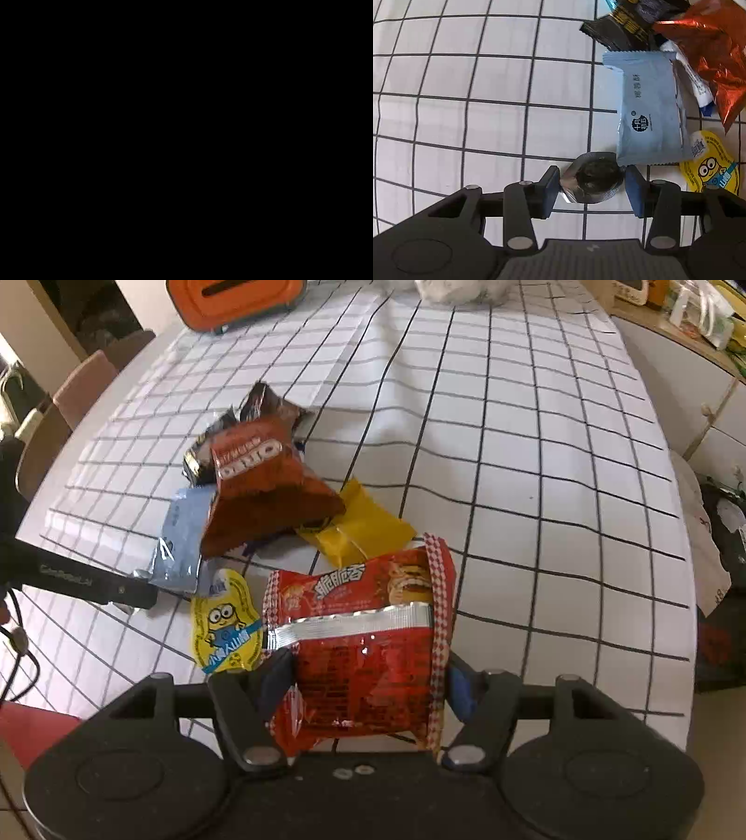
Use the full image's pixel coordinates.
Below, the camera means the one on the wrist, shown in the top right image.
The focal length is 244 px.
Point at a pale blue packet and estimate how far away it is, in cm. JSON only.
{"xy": [650, 104], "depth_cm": 16.9}
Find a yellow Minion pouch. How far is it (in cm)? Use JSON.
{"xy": [711, 166], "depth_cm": 17.8}
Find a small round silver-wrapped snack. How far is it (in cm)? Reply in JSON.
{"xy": [594, 181], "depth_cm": 14.8}
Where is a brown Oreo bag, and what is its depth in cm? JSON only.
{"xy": [721, 49], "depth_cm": 14.5}
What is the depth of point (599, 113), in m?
0.184
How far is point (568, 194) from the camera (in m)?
0.148
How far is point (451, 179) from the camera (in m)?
0.159
